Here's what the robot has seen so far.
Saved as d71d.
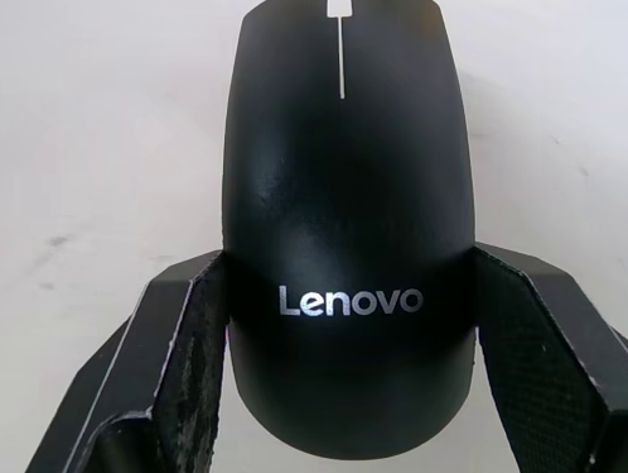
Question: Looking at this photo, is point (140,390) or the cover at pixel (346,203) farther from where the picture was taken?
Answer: The cover at pixel (346,203).

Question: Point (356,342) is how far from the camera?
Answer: 8.4 centimeters.

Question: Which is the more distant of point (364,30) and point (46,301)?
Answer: Point (46,301).

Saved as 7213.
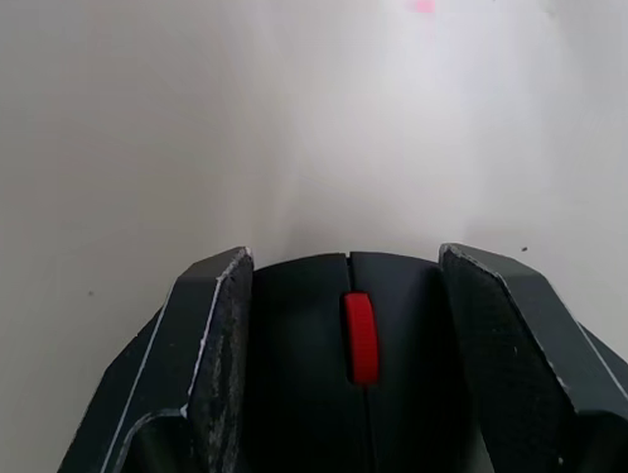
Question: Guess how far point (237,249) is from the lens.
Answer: 9.4 centimeters.

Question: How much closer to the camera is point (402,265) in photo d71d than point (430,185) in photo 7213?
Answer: 3.1 centimeters.

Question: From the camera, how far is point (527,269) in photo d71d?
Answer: 7.6 centimeters.

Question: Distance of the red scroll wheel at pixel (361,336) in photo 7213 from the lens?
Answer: 8.6 centimeters.

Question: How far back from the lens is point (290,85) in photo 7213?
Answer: 12.2 centimeters.

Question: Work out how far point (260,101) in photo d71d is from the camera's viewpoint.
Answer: 10.0 centimeters.

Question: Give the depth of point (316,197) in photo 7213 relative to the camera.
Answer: 11.6 centimeters.

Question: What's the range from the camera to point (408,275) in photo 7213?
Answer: 9.5 centimeters.

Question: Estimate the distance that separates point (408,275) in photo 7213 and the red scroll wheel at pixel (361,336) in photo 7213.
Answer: 1.6 centimeters.

